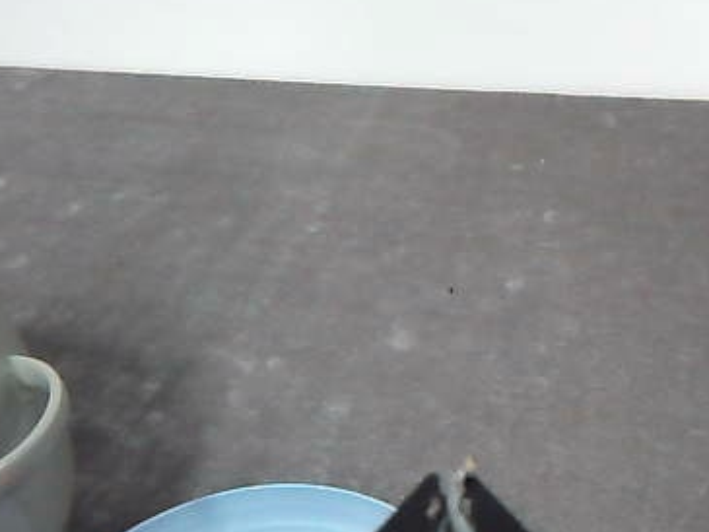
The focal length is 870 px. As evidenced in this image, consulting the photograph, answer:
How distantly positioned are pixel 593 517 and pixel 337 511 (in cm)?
12.2

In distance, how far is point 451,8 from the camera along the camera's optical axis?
2.474 ft

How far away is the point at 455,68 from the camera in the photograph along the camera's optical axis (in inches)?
30.80

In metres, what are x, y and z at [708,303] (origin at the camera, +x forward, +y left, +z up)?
(0.520, -0.217, -0.023)

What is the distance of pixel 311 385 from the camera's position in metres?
0.497

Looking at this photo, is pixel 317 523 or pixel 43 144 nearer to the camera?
pixel 317 523

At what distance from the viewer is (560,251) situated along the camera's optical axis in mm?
577

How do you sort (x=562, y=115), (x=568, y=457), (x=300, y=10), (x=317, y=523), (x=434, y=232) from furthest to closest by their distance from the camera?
(x=300, y=10) → (x=562, y=115) → (x=434, y=232) → (x=568, y=457) → (x=317, y=523)

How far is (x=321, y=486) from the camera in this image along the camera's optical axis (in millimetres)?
404

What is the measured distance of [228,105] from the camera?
788mm

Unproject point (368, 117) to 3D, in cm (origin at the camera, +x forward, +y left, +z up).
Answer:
(75.2, -1.2, 12.5)

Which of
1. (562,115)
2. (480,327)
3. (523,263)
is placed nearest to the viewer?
(480,327)

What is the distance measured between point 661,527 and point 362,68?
52.6cm

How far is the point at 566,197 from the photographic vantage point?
62.8 cm

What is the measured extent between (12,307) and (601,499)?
38.3cm

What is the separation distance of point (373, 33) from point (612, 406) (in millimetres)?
445

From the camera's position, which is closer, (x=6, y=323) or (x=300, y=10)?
(x=6, y=323)

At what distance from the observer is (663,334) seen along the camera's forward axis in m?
0.501

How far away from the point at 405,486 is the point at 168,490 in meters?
0.119

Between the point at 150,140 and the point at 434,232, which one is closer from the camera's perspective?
the point at 434,232

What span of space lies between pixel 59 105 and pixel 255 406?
0.437 m

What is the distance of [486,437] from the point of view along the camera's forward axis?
17.81 inches

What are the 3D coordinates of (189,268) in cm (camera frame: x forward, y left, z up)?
(59.7, 10.8, -0.3)
